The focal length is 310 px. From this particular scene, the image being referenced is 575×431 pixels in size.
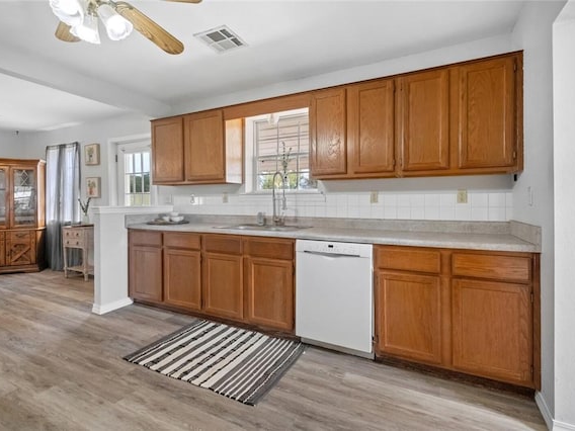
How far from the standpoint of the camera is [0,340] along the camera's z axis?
105 inches

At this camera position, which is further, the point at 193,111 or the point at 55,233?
the point at 55,233

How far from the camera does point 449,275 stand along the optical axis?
199 cm

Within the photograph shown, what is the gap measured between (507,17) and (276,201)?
95.3 inches

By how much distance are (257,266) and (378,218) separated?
1.19m

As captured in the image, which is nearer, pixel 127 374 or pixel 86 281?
pixel 127 374

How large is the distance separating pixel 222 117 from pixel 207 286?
176 cm

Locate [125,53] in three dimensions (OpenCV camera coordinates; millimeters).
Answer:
(-1397, -1399, 2720)

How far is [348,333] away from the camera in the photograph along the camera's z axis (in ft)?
7.57

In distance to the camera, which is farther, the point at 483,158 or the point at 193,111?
the point at 193,111

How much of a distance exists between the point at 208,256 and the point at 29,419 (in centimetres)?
161

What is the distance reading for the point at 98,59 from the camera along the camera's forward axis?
2.84 m

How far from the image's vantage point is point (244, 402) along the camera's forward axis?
1831 mm

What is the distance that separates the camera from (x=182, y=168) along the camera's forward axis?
3.65 m

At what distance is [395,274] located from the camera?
2.16 meters

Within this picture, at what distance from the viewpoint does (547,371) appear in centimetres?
164

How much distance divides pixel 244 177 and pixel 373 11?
6.80ft

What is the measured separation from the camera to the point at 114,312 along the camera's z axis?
11.0 feet

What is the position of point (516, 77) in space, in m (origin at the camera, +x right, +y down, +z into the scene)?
(1.56, -0.94, 2.08)

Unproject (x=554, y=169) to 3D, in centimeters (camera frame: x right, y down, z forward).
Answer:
(133, -23, 152)

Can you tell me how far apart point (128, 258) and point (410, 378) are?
3103 millimetres

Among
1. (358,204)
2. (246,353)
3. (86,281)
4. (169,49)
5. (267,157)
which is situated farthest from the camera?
(86,281)

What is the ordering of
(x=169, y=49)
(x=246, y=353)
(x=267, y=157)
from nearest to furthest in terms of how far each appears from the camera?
(x=169, y=49), (x=246, y=353), (x=267, y=157)
